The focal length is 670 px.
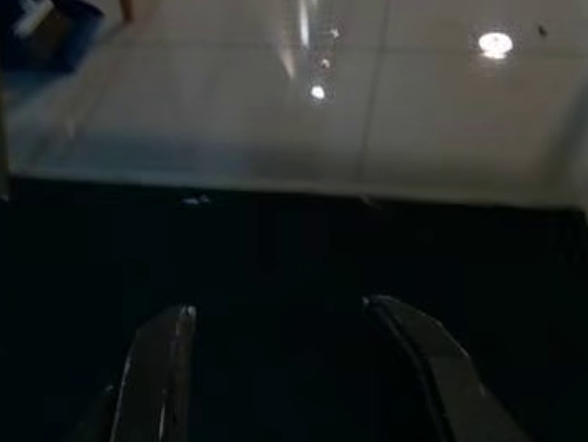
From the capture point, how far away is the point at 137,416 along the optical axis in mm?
78

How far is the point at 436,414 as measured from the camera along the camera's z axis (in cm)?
8.1

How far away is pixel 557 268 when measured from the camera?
100.3 centimetres

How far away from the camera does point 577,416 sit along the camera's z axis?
848 millimetres

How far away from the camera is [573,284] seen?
3.215 ft

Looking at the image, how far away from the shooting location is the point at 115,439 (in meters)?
0.075

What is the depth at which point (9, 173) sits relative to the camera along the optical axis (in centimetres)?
119.5

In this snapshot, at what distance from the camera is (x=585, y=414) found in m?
0.849
